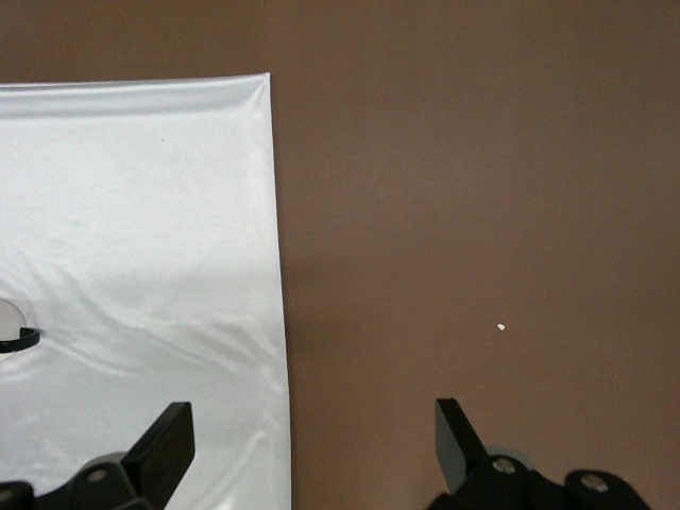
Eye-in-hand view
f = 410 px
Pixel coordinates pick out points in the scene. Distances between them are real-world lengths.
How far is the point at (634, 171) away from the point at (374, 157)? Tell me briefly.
Close to 35.6 cm.
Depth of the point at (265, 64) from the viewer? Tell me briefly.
54.5 cm.
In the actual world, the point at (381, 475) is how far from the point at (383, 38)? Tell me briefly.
They're about 61.2 cm apart.
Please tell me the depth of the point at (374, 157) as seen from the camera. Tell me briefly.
It's about 55.6 cm away.
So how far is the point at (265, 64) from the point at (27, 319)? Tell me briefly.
Straight line: 48.7 cm.
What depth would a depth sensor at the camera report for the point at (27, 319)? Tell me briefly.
Looks like 57.6 cm.
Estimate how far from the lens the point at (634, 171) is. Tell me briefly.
The camera is 55.6 cm from the point at (634, 171).
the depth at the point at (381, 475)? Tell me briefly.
Its depth is about 59.8 cm.
